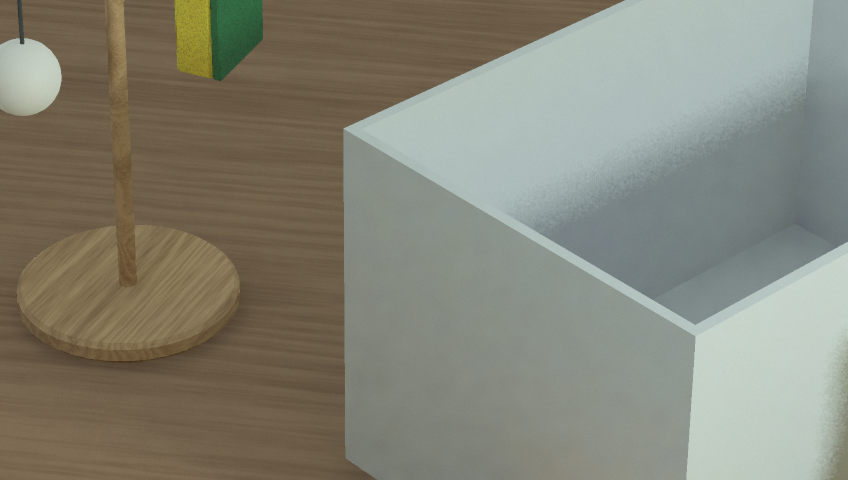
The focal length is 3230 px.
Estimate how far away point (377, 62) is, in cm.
222.7
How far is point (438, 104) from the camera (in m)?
1.763
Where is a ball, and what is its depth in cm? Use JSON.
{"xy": [27, 77], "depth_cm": 176.6}
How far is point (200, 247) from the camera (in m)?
2.005
